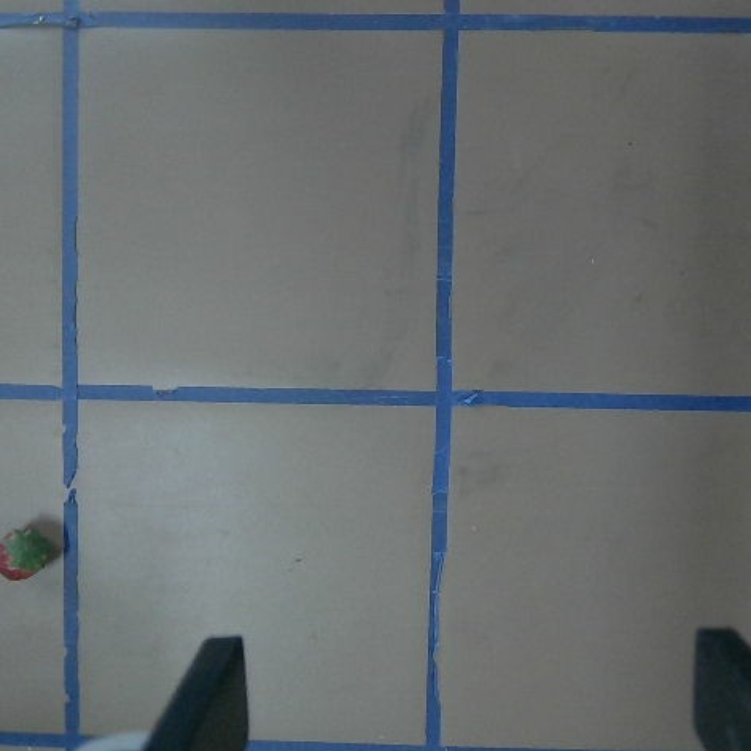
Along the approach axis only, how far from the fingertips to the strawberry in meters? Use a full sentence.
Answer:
Looking down the gripper's axis, the fingertips are behind the strawberry by 0.290 m.
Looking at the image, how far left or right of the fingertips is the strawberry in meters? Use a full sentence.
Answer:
I need to move sideways to line up with the strawberry, and the move is 0.256 m to the left.
